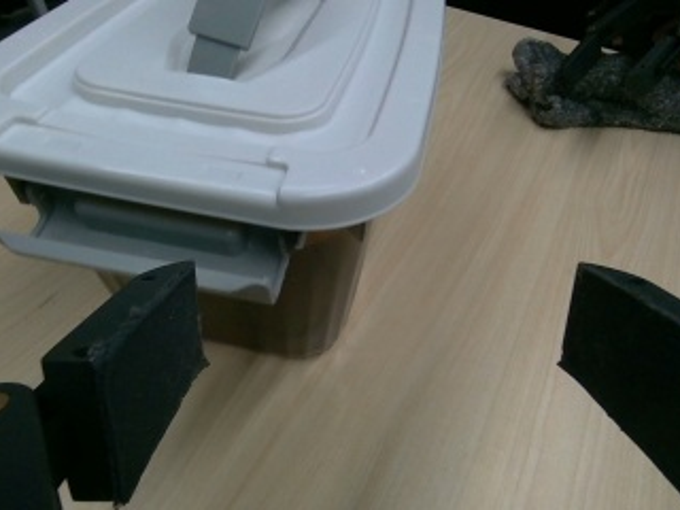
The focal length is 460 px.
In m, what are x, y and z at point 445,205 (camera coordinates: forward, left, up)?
(0.335, -0.076, 0.036)

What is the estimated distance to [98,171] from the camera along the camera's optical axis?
0.136 meters

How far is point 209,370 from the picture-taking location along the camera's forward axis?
238 mm

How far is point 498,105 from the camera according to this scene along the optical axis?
1.424 feet

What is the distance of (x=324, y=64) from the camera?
18.6 cm

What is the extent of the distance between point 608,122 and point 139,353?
45.8 cm

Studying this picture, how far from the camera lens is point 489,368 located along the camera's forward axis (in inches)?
9.74

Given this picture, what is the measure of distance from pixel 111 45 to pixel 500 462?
25.0 cm

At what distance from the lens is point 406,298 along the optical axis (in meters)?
0.276

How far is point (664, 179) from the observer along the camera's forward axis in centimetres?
37.0

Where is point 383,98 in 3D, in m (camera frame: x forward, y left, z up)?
(0.173, -0.016, 0.059)

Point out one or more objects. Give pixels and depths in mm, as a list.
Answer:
- grey latch (147, 241): 155 mm

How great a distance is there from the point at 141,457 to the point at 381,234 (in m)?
0.249

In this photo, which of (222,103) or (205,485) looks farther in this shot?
(205,485)

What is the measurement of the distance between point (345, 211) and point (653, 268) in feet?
0.880

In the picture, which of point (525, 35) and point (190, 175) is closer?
point (190, 175)

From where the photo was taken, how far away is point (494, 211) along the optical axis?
33.3 cm

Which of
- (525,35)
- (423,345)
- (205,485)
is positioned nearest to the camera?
(205,485)
